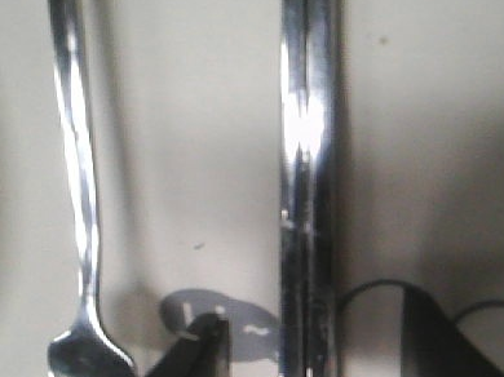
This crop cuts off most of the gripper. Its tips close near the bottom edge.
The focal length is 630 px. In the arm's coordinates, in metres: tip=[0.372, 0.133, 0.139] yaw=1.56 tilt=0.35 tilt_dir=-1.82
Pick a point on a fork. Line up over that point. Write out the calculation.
Fork: pixel (91, 368)
Where the gripper would land: (353, 310)
Offset right in the picture ≈ -0.058 m
Offset up in the picture ≈ -0.016 m
Picture right, in the arm's axes = (cos(yaw), sin(yaw)) = (cos(1.56), sin(1.56)) = (0.011, 1.000)
Picture up, in the arm's axes = (-sin(yaw), cos(yaw)) = (-1.000, 0.011)
Move = offset right · picture right + offset up · picture up = -0.058 · (0.011, 1.000) + (-0.016) · (-1.000, 0.011) = (0.015, -0.058) m
Target = tip + move = (0.372, 0.133) + (0.015, -0.058) = (0.387, 0.075) m
Length of the move = √(0.015² + (-0.058)²) = 0.060 m
Lined up to begin with (within 0.02 m)? 0.060 ≥ 0.02, so no
